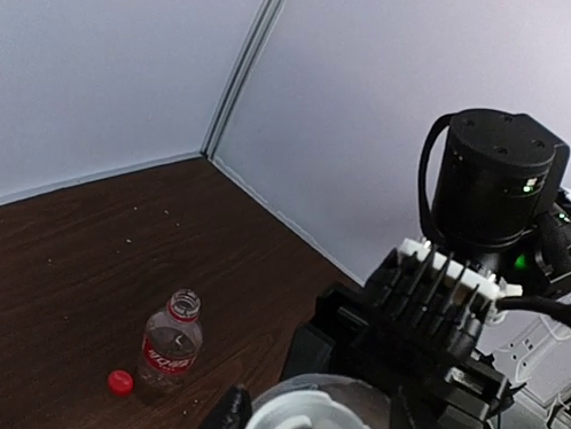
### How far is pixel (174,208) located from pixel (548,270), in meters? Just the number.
0.631

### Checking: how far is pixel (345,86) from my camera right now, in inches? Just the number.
28.7

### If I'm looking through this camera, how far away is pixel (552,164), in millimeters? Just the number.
163

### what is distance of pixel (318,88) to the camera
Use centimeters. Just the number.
76.2

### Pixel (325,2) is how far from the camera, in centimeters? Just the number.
70.5

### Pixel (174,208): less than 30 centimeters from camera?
no

